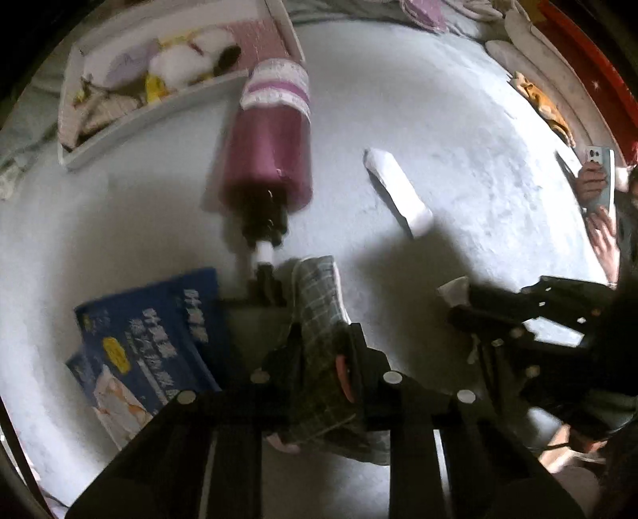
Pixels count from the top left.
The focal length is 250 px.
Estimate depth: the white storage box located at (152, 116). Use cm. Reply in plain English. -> Approximately 15.0 cm.
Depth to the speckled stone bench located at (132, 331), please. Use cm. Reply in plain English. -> No speckled stone bench in view, so I can't say.
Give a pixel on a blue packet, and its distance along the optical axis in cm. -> (148, 339), 11.0 cm
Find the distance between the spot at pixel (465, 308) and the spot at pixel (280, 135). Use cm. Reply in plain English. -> approx 15.1 cm
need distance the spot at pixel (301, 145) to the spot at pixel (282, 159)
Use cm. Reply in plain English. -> Approximately 1.8 cm.
